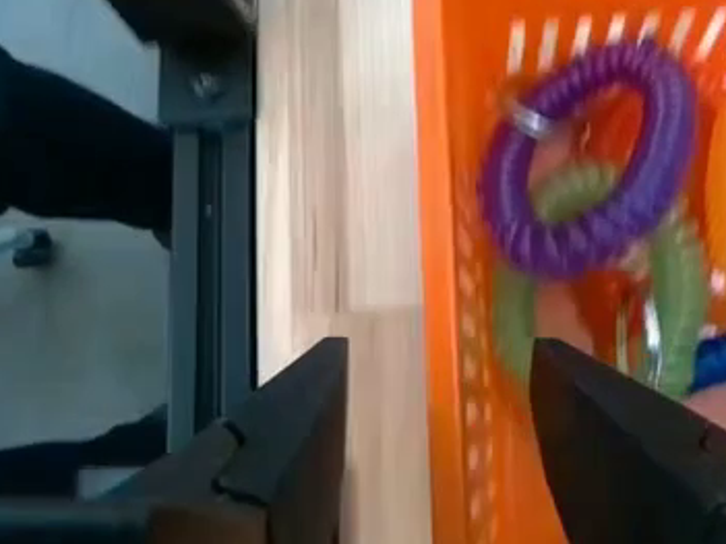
- my fingertips and the orange tray at <451, 185>: how far apart?
- Looks like 1.1 inches.
